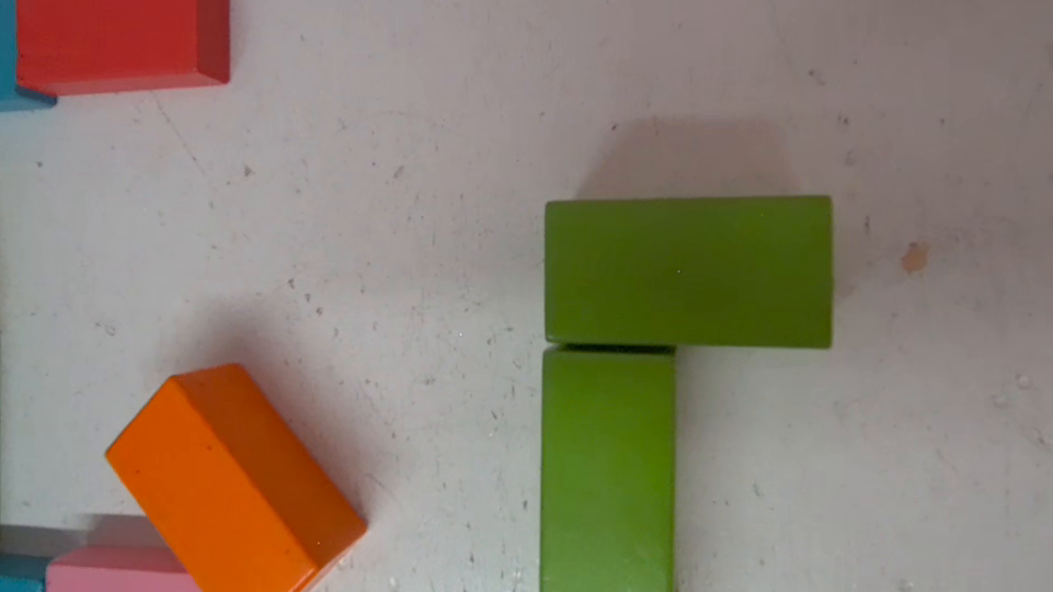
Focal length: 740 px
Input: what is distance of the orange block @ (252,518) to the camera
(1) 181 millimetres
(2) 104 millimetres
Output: 1
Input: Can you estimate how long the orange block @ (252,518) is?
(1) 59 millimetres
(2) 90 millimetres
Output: 1
